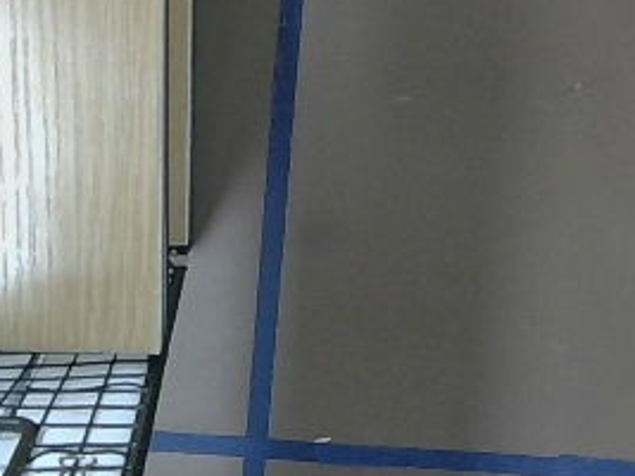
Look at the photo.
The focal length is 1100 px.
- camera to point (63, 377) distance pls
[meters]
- Estimated at 0.418 m.
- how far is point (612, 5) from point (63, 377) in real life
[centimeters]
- The distance is about 27.7 cm.
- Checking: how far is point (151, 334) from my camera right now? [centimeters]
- About 42.8 cm.
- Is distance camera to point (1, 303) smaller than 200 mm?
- No
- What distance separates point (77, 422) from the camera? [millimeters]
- It's roughly 375 mm from the lens.
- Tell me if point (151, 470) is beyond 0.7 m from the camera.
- No
